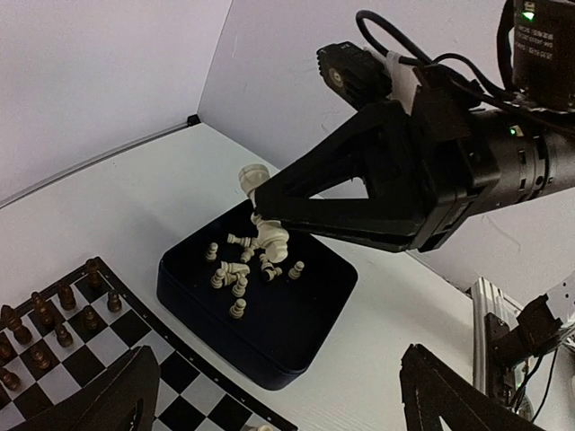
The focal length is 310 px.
Compared with the jaws, the board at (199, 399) is off to the left.
Viewed through the wrist-mounted camera, the board is displaced vertically from the gripper's boresight by 17.0 centimeters down.
The fingertips would draw even with the board after a forward move of 7.9 centimeters.
